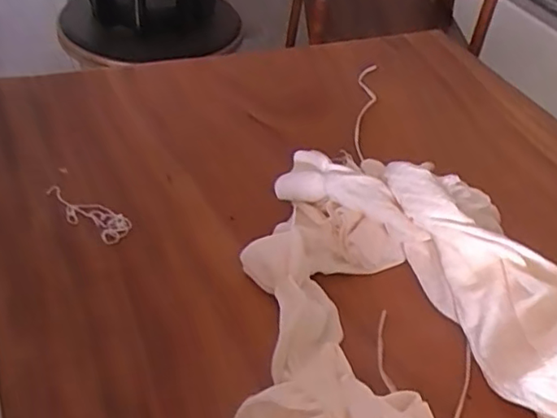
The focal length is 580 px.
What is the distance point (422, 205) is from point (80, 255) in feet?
1.14

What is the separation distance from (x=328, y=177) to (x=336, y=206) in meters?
0.03

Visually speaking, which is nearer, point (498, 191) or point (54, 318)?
point (54, 318)

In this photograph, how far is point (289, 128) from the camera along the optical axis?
806 millimetres

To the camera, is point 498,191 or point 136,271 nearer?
point 136,271

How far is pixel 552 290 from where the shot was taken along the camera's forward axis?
20.84 inches

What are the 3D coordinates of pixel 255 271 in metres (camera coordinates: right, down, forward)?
(-0.022, 0.060, 0.566)

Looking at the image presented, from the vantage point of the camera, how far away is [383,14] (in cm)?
161.9

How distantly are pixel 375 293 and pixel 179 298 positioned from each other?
0.20 m

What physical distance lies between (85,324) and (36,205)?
172 mm

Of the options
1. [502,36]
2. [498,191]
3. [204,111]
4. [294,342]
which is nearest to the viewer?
[294,342]

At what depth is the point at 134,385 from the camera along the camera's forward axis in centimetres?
47.3

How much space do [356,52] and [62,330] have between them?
26.22 inches

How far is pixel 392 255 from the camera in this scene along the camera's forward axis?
0.62 meters

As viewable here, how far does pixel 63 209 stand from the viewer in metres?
0.62

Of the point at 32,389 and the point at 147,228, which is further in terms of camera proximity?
the point at 147,228

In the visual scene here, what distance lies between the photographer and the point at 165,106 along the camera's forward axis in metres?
0.80

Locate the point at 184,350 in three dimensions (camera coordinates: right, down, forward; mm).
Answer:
(-81, 122, 503)

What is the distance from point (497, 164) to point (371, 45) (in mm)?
355

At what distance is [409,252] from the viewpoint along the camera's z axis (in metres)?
0.62

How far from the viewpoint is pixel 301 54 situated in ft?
3.16

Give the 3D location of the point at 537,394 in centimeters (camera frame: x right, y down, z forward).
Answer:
(20.9, 15.0, 47.2)

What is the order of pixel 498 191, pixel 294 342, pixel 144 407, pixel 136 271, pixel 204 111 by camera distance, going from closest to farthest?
pixel 144 407 → pixel 294 342 → pixel 136 271 → pixel 498 191 → pixel 204 111
